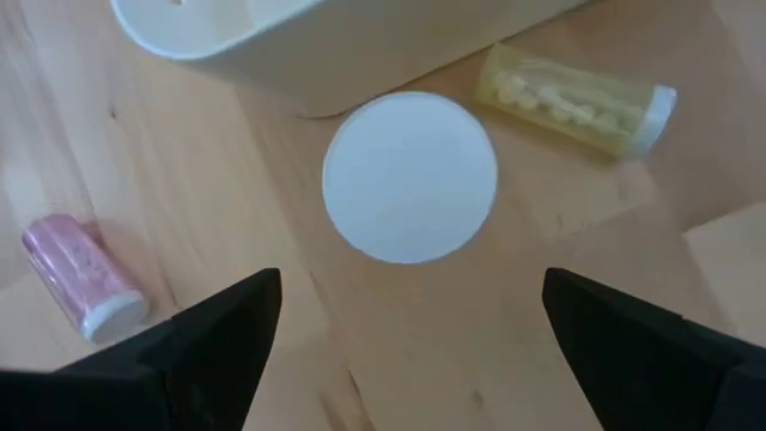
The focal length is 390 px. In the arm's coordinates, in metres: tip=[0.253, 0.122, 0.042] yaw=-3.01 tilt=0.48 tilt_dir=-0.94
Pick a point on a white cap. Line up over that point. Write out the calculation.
White cap: at (409, 175)
Going straight down, the gripper lands at: (438, 267)
Gap right in the picture ≈ 0.000 m
Gap up in the picture ≈ 0.028 m
Picture right, in the arm's axes = (cos(yaw), sin(yaw)) = (cos(-3.01), sin(-3.01)) = (-0.991, -0.131)
Picture up, in the arm's axes = (-sin(yaw), cos(yaw)) = (0.131, -0.991)
Move = gap right * picture right + gap up * picture up = 0.000 * (-0.991, -0.131) + 0.028 * (0.131, -0.991) = (0.004, -0.028) m
Goal = tip + move = (0.253, 0.122) + (0.004, -0.028) = (0.257, 0.094) m
Distance to move = sqrt(0.004^2 + (-0.028)^2) = 0.028 m
Lined up already (within 0.02 m)? 0.028 >= 0.02, so no
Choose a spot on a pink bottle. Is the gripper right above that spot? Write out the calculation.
Pink bottle: at (83, 275)
Going straight down, the gripper lands at: (438, 267)
Gap right in the picture ≈ -0.157 m
Gap up in the picture ≈ -0.004 m
Picture right, in the arm's axes = (cos(yaw), sin(yaw)) = (cos(-3.01), sin(-3.01)) = (-0.991, -0.131)
Picture up, in the arm's axes = (-sin(yaw), cos(yaw)) = (0.131, -0.991)
Move = gap right * picture right + gap up * picture up = -0.157 * (-0.991, -0.131) + (-0.004) * (0.131, -0.991) = (0.155, 0.025) m
Goal = tip + move = (0.253, 0.122) + (0.155, 0.025) = (0.408, 0.147) m
Distance to move = sqrt(0.155^2 + 0.025^2) = 0.157 m
Lined up (within 0.02 m)? 0.157 >= 0.02, so no
